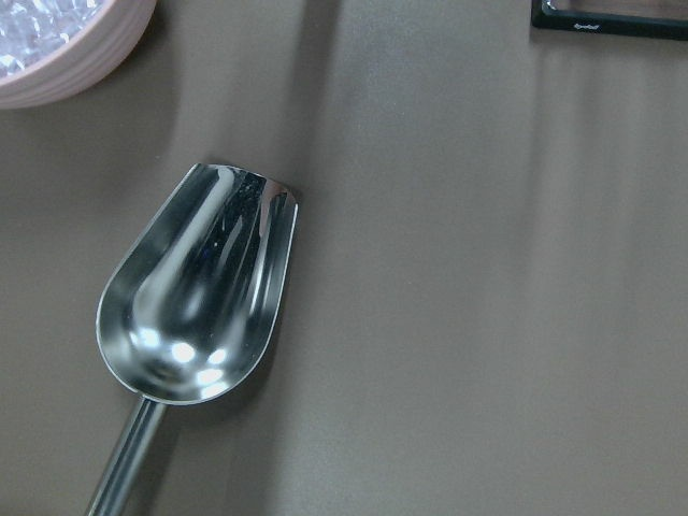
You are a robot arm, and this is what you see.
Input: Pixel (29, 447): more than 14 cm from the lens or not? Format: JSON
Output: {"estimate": true}
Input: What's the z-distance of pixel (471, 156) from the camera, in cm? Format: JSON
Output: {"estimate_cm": 32.5}
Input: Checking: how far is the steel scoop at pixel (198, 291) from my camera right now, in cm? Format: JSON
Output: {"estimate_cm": 29.8}
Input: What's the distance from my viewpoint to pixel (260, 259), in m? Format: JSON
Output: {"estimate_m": 0.307}
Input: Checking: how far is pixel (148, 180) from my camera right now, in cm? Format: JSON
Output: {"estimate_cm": 32.3}
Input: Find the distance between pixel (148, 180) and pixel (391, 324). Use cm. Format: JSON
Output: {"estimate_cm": 18.3}
